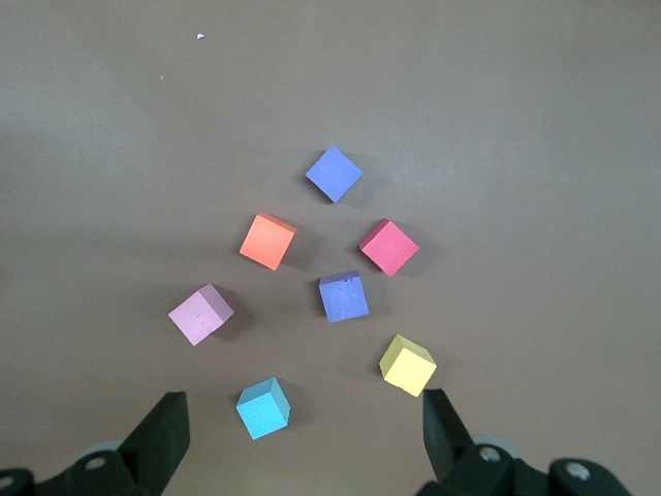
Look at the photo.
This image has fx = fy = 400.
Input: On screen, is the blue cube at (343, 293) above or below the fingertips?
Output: The blue cube at (343, 293) appears above the fingertips in the frame.
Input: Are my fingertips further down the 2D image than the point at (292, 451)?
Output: No.
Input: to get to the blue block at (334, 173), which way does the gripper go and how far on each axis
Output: Looks like 1.7 cm to the right, 12.0 cm up and 41.8 cm forward.
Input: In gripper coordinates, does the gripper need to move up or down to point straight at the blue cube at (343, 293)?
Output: In the tool frame, pointing straight at the blue cube at (343, 293) requires the gripper to move down.
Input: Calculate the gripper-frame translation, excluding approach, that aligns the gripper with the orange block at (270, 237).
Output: Go 7.5 cm to the left and 3.0 cm up.
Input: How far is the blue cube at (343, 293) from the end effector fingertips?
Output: I estimate 42.4 cm.
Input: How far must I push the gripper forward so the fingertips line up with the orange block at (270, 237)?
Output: Roughly 41.8 cm.
